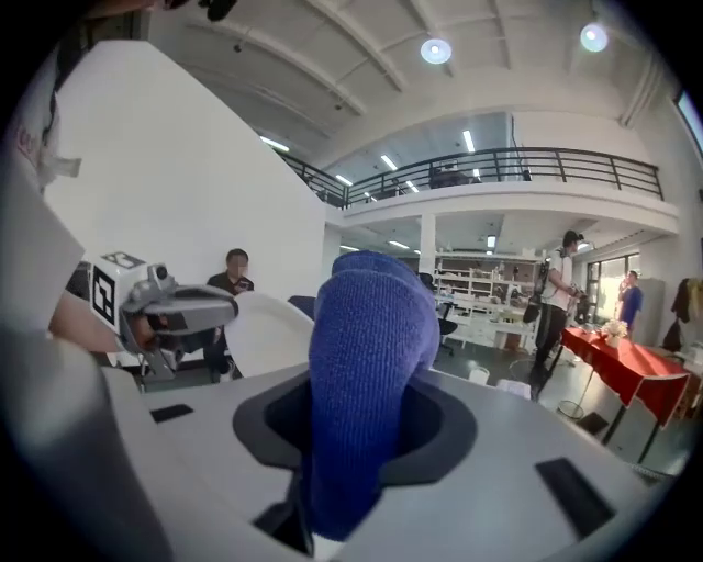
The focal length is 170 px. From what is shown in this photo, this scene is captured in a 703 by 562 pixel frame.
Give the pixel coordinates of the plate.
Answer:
(270,328)

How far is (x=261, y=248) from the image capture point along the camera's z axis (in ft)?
5.583

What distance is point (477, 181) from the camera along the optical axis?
265.5 centimetres

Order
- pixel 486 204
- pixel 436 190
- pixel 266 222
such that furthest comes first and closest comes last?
pixel 436 190 → pixel 486 204 → pixel 266 222

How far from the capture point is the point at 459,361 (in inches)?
75.25

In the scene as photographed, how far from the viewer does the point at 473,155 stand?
2442 mm

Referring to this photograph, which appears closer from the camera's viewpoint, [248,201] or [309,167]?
[248,201]

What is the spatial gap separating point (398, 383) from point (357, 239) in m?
6.711

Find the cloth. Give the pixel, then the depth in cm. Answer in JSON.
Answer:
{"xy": [368, 384], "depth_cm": 7.3}

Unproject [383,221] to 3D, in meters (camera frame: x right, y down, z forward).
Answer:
(0.682, -1.409, 3.740)

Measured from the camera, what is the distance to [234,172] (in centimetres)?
133.1

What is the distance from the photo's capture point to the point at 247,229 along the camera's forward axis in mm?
1554

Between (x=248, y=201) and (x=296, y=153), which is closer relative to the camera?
(x=248, y=201)

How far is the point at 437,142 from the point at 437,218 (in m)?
3.429

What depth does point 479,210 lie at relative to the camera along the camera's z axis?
237.6 centimetres

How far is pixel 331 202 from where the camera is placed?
15.252 feet

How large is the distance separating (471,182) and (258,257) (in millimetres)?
4079

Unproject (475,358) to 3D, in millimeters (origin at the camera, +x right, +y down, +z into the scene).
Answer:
(1754, 1133, 1980)

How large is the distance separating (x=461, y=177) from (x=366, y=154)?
3995mm
